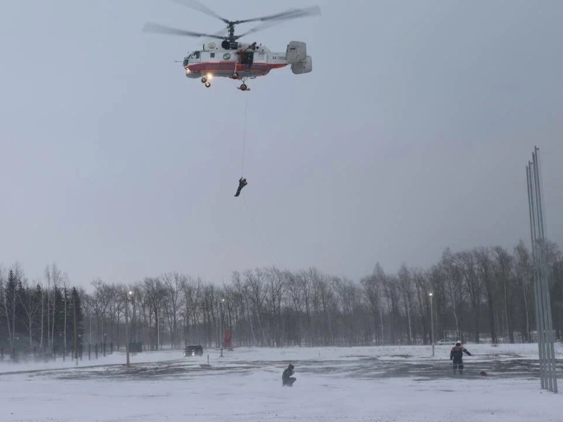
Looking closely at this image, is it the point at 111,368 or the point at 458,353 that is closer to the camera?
the point at 458,353

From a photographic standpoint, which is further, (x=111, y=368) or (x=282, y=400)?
(x=111, y=368)

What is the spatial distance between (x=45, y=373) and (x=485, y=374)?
29.4 meters

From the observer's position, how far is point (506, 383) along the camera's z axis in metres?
29.7

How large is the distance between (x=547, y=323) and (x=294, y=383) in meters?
11.3

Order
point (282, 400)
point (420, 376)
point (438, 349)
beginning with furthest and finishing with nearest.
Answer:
point (438, 349), point (420, 376), point (282, 400)

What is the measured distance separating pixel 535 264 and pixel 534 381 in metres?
6.53

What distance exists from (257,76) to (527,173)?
1148 cm

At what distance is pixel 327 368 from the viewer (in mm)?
47008

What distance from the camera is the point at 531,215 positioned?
27661 millimetres

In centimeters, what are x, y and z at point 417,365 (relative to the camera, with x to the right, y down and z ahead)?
(919, 1048, 4800)

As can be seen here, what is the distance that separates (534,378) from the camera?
1271 inches

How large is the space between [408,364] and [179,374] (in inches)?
668

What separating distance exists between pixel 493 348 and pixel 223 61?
54.5 metres

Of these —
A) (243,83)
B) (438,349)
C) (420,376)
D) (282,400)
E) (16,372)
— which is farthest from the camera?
(438,349)

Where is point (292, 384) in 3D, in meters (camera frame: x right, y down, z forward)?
(0.49, 7.63, 30.97)

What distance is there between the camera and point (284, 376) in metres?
30.5

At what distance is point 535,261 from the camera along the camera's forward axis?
2735 centimetres

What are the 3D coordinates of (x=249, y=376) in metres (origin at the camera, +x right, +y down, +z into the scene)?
(-1.79, 9.17, 38.93)

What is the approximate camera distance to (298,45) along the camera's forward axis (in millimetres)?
29541

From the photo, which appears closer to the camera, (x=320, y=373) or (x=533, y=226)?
(x=533, y=226)

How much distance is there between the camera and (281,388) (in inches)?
1175

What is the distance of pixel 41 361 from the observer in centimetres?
6959
